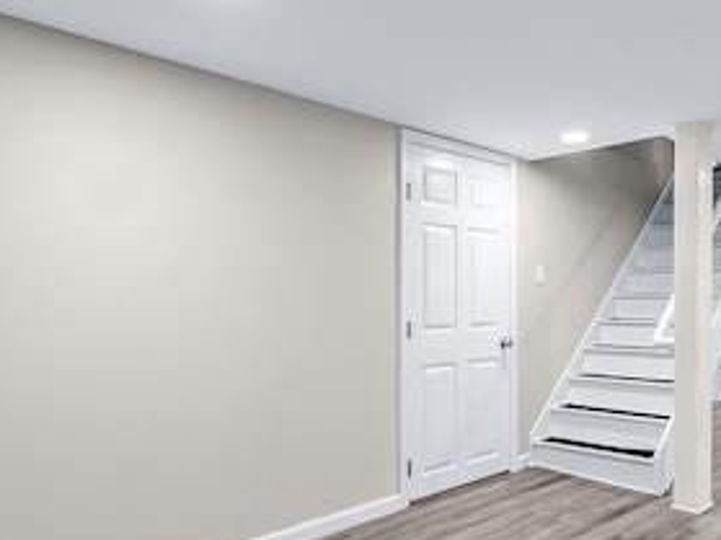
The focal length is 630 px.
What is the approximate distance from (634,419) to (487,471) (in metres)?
1.11

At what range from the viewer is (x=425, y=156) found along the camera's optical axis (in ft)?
12.8

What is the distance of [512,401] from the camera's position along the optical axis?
14.5 ft

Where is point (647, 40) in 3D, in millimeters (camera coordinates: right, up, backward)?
(1165, 915, -2473)

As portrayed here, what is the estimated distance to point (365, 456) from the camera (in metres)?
3.55

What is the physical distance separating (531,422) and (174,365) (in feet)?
9.39

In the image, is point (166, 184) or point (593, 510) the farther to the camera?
point (593, 510)

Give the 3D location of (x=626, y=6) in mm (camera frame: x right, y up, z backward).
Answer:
(961, 932, -2208)

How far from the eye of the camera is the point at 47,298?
253 centimetres

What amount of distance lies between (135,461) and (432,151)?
2456mm

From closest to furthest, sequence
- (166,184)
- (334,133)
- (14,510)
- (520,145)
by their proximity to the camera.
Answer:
(14,510)
(166,184)
(334,133)
(520,145)

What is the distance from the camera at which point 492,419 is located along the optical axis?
431 cm

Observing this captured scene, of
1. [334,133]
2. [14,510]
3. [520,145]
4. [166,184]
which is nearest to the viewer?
[14,510]

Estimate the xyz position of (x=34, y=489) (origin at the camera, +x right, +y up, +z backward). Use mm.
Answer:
(-1231, -852, -2462)

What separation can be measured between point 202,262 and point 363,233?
3.24 ft

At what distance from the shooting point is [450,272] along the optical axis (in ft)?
13.2

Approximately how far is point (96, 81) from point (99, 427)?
1419 mm

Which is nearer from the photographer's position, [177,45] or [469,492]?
[177,45]

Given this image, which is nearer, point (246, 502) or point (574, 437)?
point (246, 502)

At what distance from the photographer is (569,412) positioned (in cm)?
464

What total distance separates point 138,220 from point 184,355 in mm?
622

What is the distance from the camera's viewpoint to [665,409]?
4206 mm

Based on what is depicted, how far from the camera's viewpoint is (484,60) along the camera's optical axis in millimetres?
2744
